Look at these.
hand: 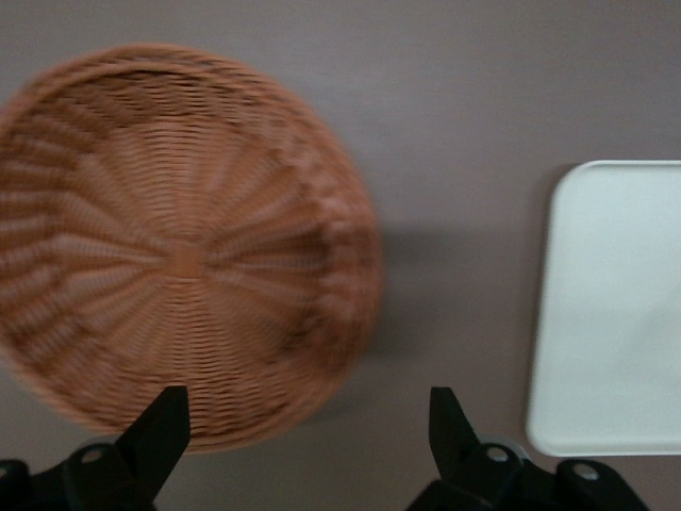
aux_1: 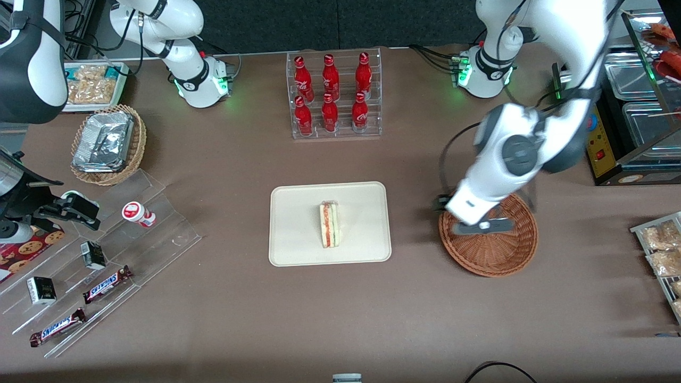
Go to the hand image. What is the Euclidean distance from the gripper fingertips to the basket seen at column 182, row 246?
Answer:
Approximately 208 millimetres.
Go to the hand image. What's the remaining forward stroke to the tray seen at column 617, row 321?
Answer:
188 millimetres or so.
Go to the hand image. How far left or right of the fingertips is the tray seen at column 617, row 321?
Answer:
That's 251 millimetres to the right.
